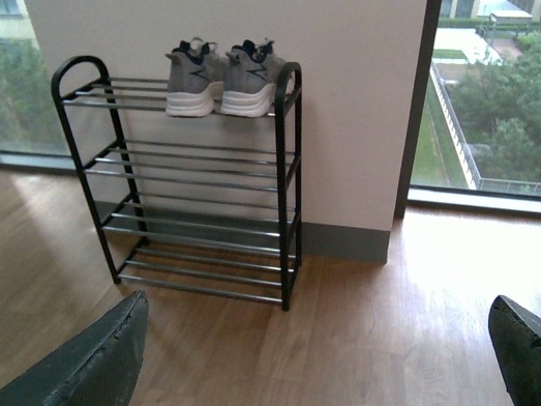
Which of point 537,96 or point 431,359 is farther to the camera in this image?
point 537,96

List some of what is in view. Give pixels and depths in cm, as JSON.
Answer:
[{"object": "wood floor", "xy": [388, 374], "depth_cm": 85.6}]

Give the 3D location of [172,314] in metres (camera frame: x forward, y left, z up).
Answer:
(1.023, 0.243, -0.276)

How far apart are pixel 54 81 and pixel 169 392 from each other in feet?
2.270

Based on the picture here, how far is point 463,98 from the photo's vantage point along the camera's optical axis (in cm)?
120.7

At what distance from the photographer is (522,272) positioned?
3.572 feet

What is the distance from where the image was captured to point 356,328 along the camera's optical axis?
960mm

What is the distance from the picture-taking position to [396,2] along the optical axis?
785mm

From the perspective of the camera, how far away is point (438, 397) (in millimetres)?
805

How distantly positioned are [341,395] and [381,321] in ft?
0.727

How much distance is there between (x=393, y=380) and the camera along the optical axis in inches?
33.22

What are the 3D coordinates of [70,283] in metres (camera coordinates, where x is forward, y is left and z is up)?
(1.178, 0.565, -0.228)

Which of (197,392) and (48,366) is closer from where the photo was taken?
(48,366)

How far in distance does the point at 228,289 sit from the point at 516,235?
2.897 ft

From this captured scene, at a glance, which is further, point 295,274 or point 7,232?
point 7,232

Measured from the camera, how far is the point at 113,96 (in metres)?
0.938

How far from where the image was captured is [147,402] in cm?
83.8

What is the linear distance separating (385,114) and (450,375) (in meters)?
0.576
